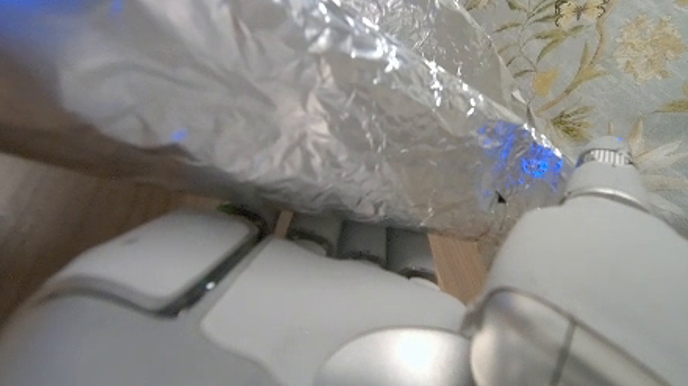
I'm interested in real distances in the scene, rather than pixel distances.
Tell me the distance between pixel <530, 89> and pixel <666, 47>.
17.3 centimeters

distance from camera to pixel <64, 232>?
16.4 centimeters

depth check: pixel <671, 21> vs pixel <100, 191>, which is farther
pixel <671, 21>

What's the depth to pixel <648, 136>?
37.1 centimeters

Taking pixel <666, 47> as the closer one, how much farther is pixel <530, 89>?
14.1 centimeters

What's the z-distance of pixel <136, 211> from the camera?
19.1 centimeters

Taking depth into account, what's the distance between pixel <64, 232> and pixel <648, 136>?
53.0 centimeters

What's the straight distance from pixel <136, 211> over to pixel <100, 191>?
1.7 centimeters

